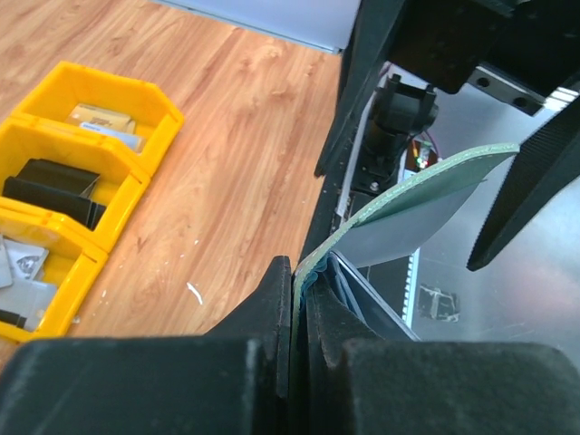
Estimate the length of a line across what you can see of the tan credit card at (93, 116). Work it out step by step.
Real span ~ 9.1 cm
Opposite edges: (70, 113), (131, 121)
Span in the image = sqrt((131 - 70)**2 + (121 - 113)**2) = 62 px
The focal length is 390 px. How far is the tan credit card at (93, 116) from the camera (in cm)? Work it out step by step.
Depth = focal length * real span / span in the image = 390 * 9.1 / 62 = 57.2 cm
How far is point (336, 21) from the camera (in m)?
0.82
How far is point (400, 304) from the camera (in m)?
0.51
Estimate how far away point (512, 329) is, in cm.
52.1
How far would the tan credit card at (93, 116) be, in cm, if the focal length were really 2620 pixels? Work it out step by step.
Depth = focal length * real span / span in the image = 2620 * 9.1 / 62 = 384.5 cm
